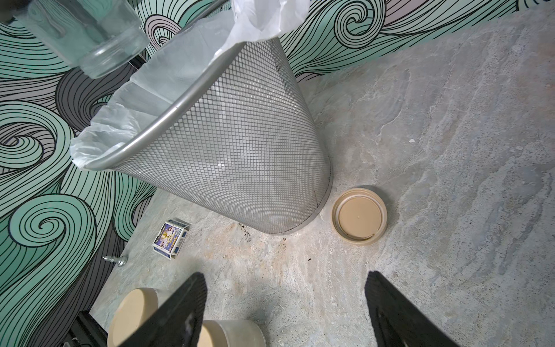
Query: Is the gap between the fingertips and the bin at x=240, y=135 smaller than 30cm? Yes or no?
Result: Yes
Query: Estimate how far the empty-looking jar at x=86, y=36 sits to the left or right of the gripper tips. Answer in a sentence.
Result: The horizontal offset in the image from the tool tip to the empty-looking jar at x=86, y=36 is 20.3cm left.
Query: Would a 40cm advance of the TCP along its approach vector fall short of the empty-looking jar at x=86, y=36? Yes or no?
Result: No
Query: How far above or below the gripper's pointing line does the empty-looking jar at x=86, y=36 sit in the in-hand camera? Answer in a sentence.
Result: The vertical component of the empty-looking jar at x=86, y=36's offset from the gripper axis, in the wrist image, is 11.4cm up.
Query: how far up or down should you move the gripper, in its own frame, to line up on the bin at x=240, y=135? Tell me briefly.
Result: Go 3.6cm up.
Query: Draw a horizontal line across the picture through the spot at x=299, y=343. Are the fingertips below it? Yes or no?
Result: No.
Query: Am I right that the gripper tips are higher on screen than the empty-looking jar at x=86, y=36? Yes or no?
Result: No.
